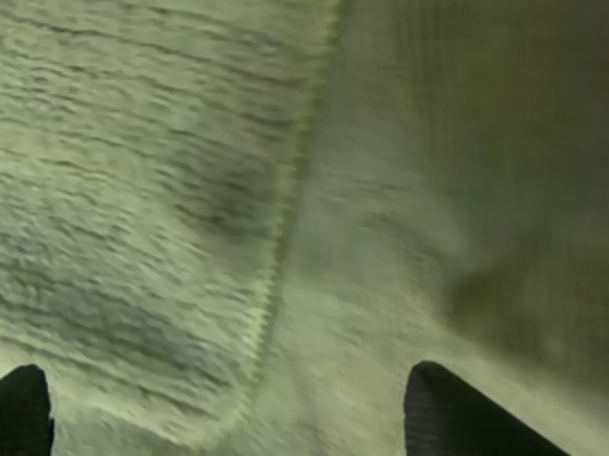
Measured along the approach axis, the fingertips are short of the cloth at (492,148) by 20 mm.
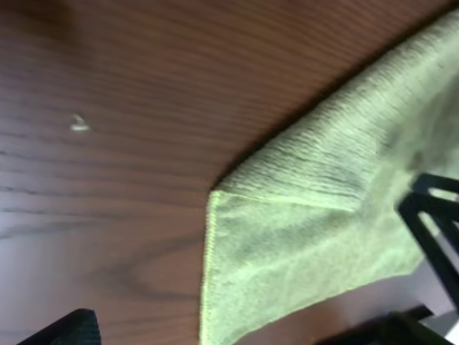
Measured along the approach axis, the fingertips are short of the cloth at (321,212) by 164 mm.
